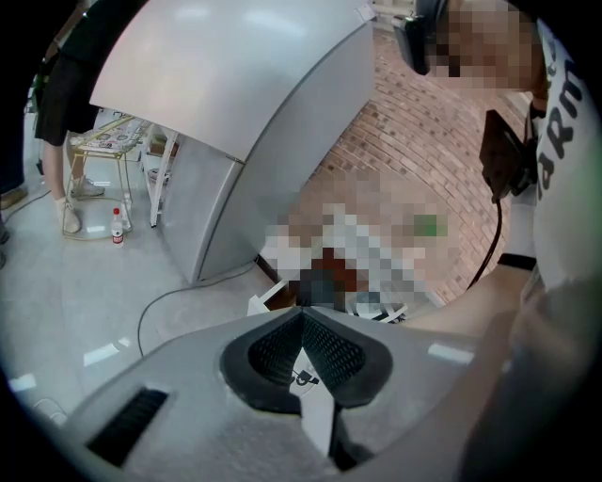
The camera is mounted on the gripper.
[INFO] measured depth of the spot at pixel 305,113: 436mm
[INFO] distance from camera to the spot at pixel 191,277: 591mm
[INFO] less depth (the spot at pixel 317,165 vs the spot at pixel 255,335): the spot at pixel 255,335
